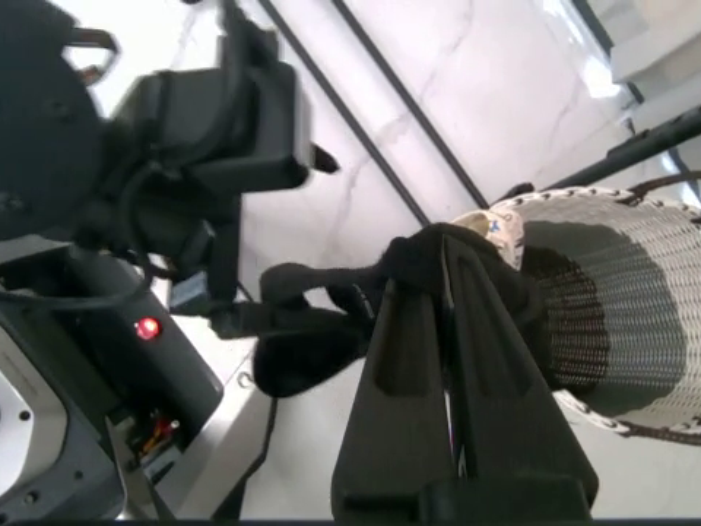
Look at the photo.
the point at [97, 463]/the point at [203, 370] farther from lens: The point at [203, 370].
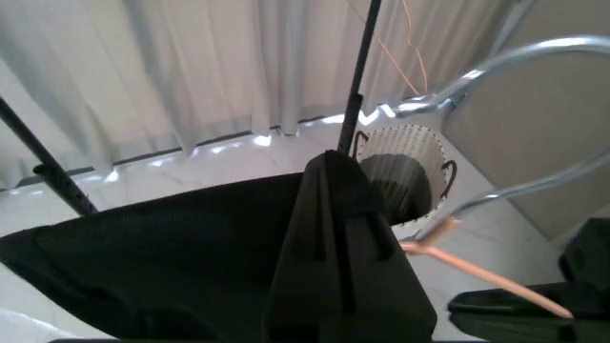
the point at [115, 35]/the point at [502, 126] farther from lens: The point at [502, 126].
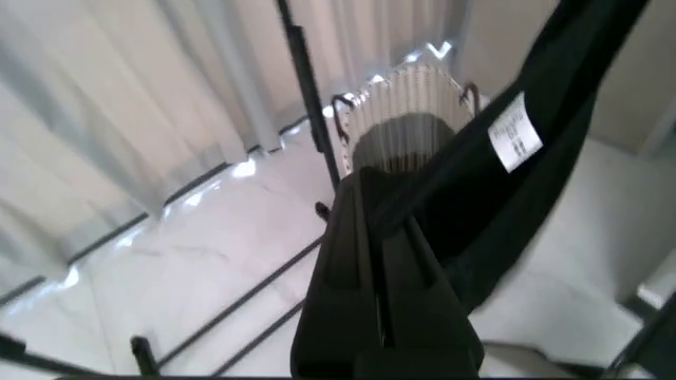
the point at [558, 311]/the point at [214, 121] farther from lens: The point at [214, 121].
